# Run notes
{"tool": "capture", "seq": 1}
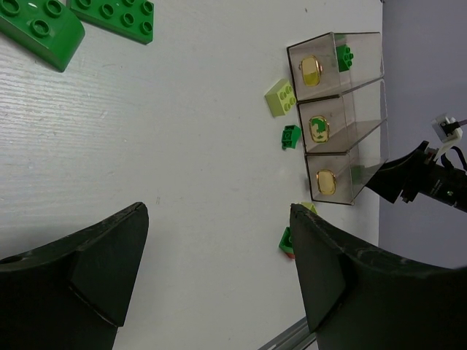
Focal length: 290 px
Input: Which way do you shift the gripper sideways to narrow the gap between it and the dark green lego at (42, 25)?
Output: left
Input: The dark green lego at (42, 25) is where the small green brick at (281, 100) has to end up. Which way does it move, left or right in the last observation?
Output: left
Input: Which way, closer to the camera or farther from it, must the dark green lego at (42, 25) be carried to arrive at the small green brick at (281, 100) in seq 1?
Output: farther
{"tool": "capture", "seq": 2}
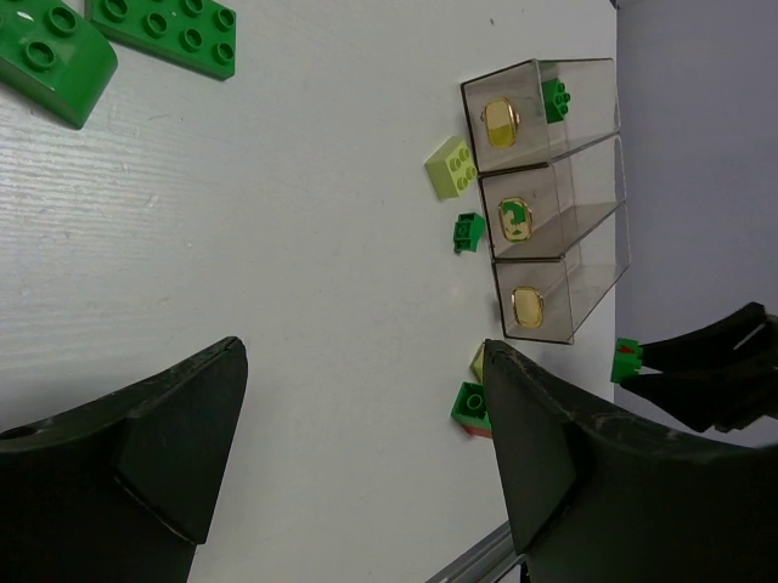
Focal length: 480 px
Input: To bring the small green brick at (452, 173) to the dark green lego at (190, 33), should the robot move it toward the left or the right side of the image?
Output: left
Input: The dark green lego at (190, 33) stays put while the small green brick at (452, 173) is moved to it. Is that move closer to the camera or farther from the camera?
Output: closer
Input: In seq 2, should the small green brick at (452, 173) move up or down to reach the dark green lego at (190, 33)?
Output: up
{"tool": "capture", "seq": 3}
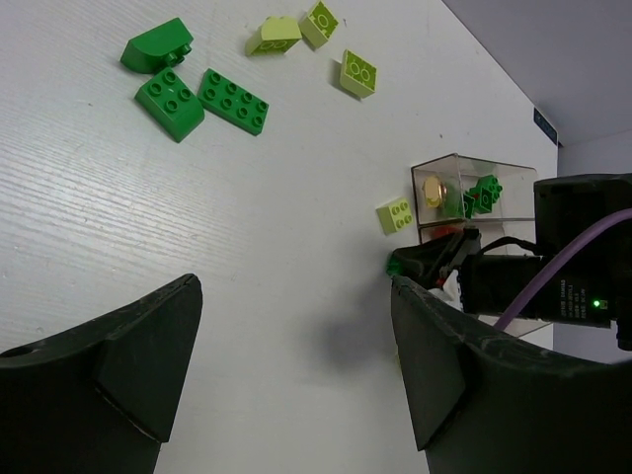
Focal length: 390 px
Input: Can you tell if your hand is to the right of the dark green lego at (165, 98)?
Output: yes
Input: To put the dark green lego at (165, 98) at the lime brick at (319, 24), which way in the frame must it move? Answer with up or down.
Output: up
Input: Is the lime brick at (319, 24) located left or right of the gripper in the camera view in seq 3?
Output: right
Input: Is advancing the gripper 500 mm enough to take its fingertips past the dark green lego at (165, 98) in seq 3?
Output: yes
